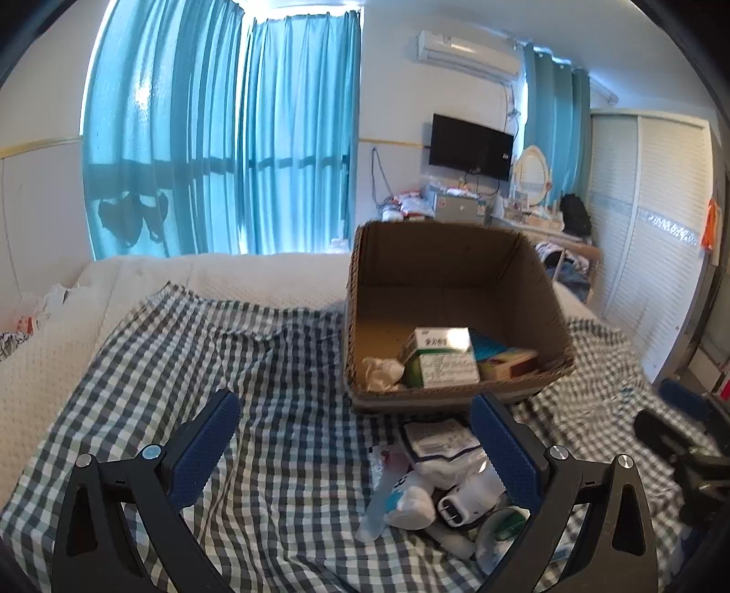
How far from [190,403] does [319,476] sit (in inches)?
6.66

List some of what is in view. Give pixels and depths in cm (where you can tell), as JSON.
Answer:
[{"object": "white bed", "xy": [46, 346]}, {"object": "white pouch", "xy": [435, 440], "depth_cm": 26.0}, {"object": "checked cloth", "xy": [273, 365], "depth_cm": 38.9}, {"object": "crumpled tissue", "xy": [381, 372], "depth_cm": 30.9}, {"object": "brown cardboard box", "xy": [542, 297], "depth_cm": 32.4}, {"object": "green-and-white medicine box", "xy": [445, 358], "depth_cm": 31.4}]

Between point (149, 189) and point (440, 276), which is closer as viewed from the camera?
point (440, 276)

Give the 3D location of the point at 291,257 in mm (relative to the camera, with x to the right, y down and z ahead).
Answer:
(-148, -131, 646)

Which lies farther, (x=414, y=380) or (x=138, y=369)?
(x=414, y=380)

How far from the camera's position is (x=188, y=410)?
10.32 inches

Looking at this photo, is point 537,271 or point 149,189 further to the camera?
point 149,189

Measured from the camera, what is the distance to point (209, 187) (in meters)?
1.511

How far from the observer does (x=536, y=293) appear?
33.8cm

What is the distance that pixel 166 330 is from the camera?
317mm

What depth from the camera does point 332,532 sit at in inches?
8.14

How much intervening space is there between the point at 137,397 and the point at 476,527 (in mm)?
349

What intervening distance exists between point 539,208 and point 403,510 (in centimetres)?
250.4

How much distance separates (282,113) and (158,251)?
60.47 inches

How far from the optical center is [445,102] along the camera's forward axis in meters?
1.632

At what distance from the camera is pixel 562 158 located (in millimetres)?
1733

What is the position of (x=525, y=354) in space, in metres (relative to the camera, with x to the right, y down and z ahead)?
(0.216, 0.051, 0.306)

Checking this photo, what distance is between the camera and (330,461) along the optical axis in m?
0.294
